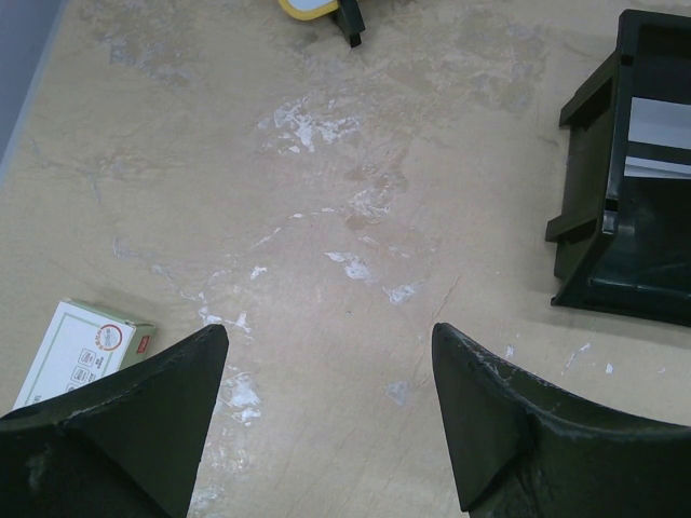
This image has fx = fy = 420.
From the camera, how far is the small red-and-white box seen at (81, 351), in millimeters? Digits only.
273
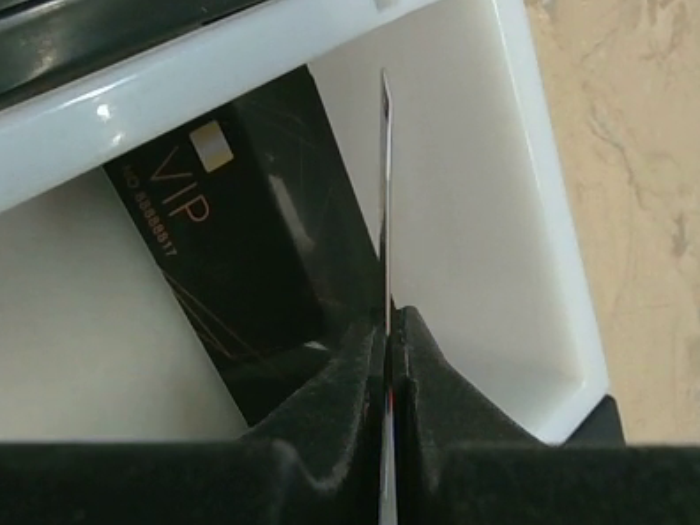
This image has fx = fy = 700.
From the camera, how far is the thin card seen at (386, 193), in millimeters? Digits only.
177
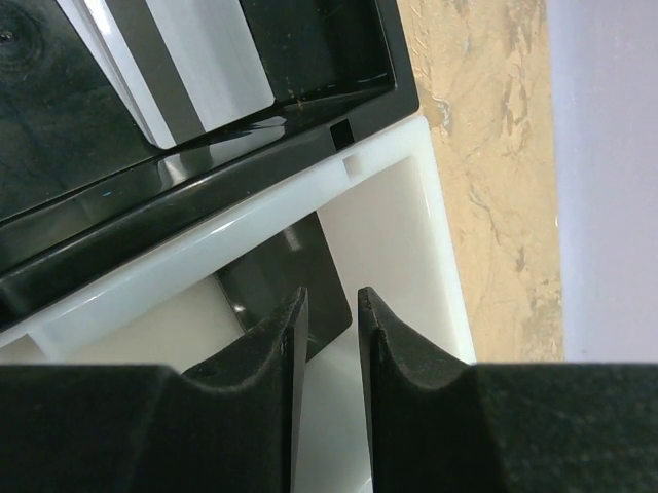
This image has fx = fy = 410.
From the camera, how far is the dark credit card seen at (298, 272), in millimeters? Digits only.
194
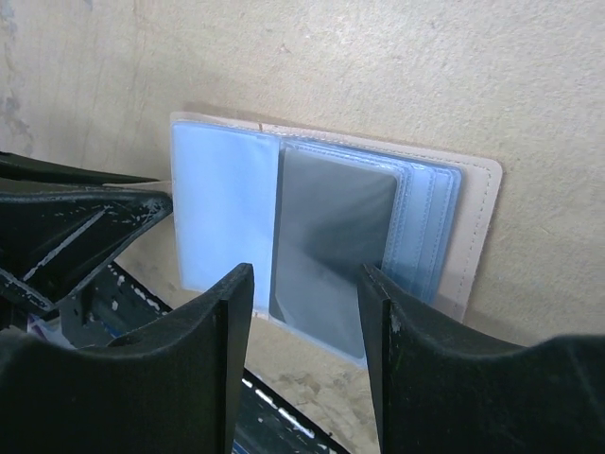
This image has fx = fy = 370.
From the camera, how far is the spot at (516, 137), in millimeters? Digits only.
120
